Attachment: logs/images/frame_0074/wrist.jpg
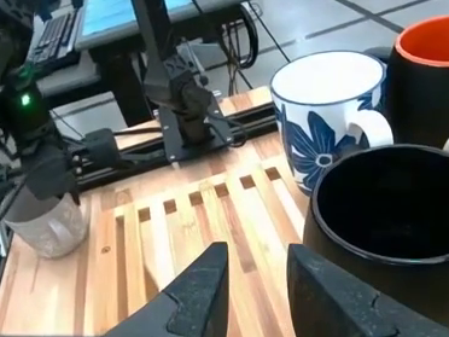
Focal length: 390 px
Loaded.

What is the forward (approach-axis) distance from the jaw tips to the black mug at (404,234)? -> 13.0 cm
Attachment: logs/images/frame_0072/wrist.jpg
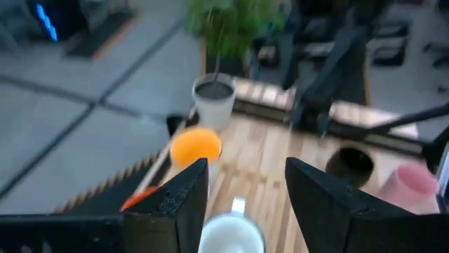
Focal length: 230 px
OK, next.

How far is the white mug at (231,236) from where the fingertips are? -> 20.2 cm
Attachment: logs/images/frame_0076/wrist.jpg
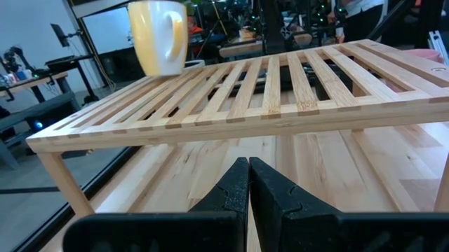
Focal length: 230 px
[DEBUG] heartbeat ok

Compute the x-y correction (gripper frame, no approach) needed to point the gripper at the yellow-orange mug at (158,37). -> Left: 11.2 cm, up: 6.8 cm
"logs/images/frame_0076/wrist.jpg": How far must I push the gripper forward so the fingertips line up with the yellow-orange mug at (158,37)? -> 26.1 cm
